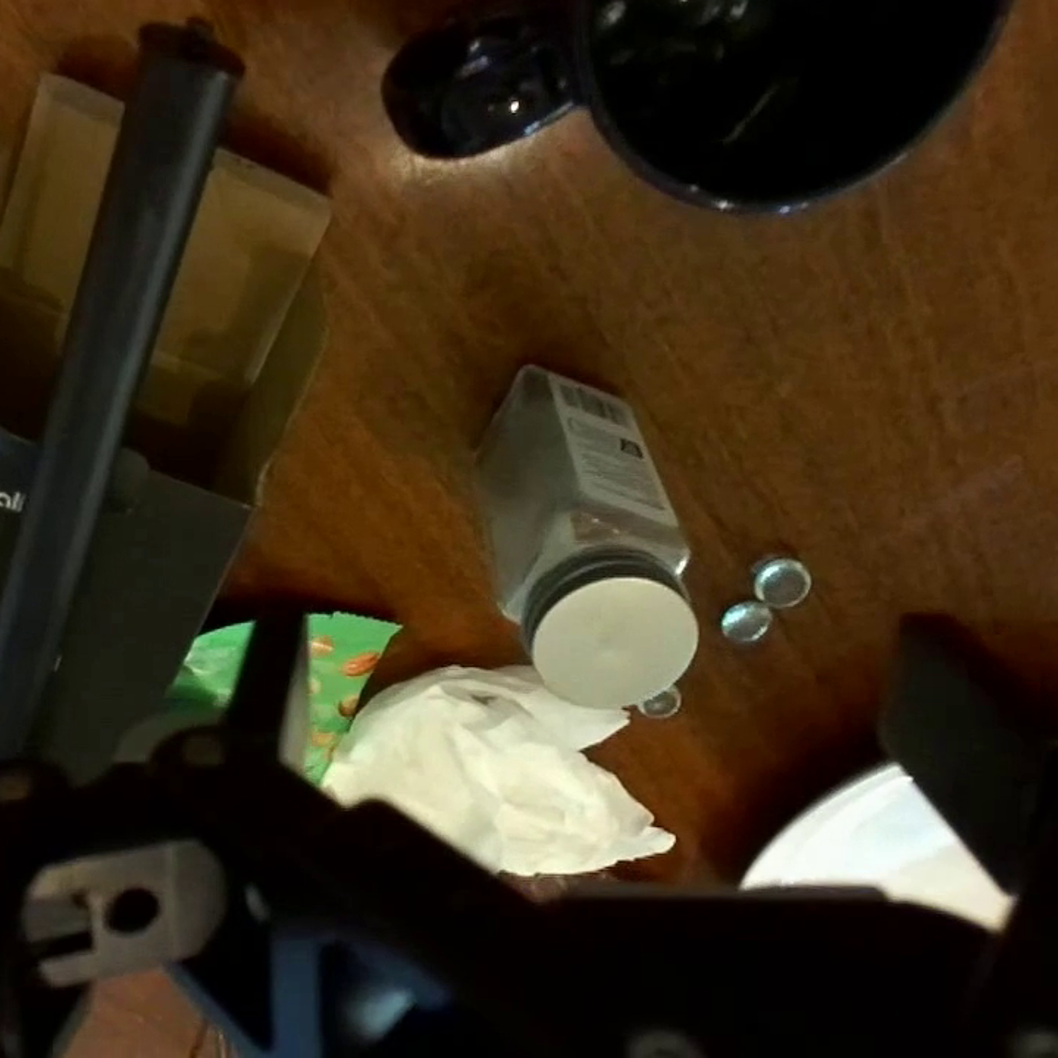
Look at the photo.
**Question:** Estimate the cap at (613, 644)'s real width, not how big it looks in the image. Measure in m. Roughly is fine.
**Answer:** I'd say 0.04 m.

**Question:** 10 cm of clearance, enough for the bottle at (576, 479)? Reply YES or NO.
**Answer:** YES.

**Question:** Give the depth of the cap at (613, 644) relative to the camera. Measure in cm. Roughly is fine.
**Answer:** Close to 27 cm.

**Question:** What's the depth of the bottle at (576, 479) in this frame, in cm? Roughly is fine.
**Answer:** Depth: 29 cm.

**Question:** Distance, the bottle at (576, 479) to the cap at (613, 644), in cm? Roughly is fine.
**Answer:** About 5 cm.

